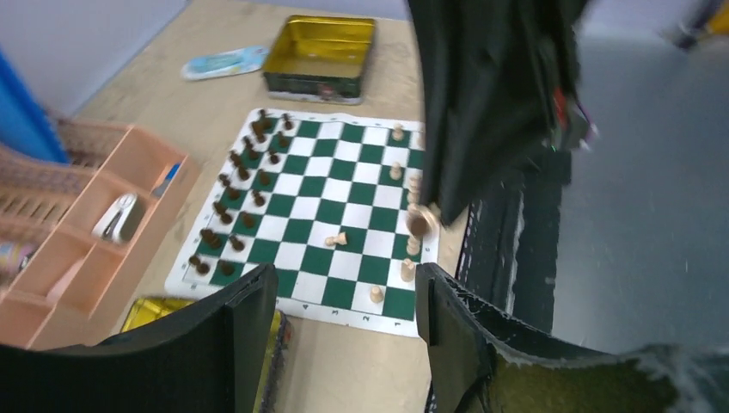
Need depth of the spot at (474,382) from the camera. 7.5 cm
Need depth of the spot at (251,366) from the camera. 11.3 cm
Need depth of the spot at (376,215) from the camera. 50.3 cm
Need depth of the spot at (458,39) from the camera. 17.8 cm
Need depth of the spot at (73,43) from the camera. 65.3 cm
